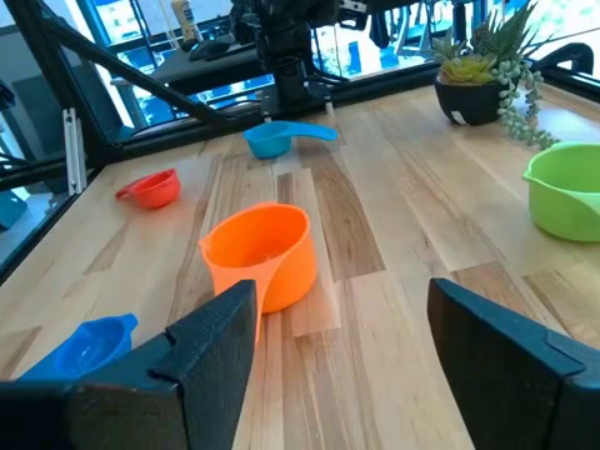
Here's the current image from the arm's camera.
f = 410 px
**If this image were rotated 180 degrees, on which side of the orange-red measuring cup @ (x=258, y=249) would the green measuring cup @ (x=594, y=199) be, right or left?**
left

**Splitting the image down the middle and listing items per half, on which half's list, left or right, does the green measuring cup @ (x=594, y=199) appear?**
right

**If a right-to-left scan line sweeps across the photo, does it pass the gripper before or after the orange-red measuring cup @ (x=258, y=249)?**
before

